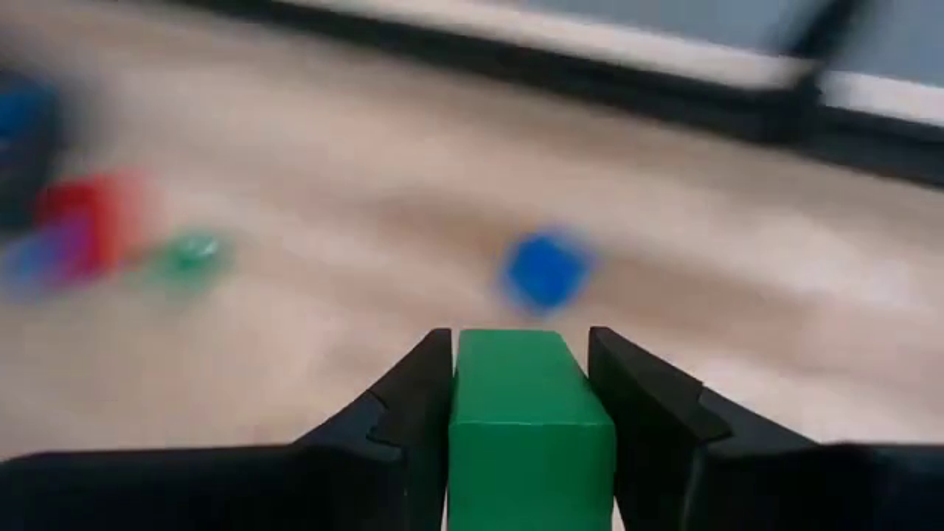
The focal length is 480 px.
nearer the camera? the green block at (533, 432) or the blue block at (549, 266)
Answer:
the green block
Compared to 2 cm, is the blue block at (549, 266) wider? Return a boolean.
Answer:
true
